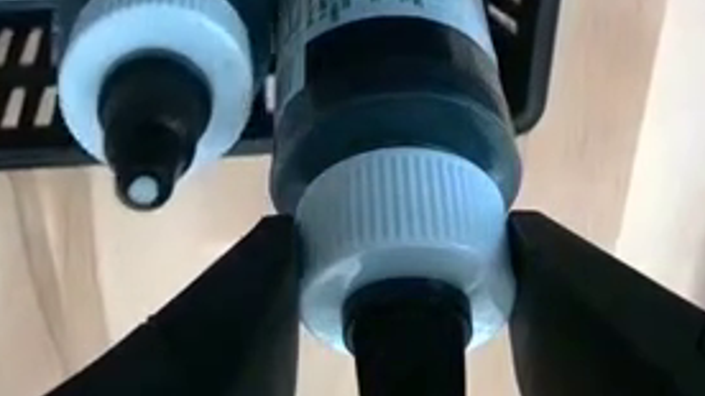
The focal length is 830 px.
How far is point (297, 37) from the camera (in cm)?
12.2
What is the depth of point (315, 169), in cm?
10.4
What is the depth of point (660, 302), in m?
0.079
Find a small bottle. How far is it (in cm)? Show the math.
Position in the image: (392, 152)
Endpoints: (271, 176), (516, 190)
Size in the image = √((516 − 271)² + (190 − 176)²) = 245 px
Physical size ≈ 3.2 cm
Depth = focal length × physical size / size in the image = 830 × 3.2 / 245 = 10.8 cm
